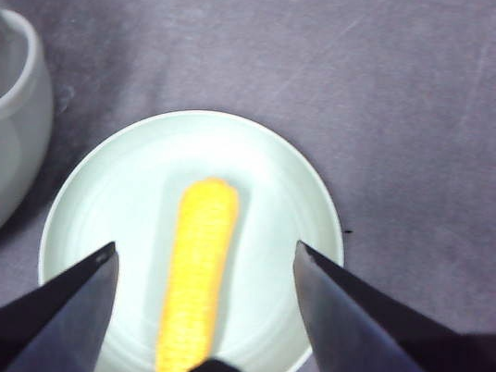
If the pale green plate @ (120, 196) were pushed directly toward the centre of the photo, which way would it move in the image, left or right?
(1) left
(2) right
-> 2
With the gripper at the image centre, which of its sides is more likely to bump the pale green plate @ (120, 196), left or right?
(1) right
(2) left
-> 2
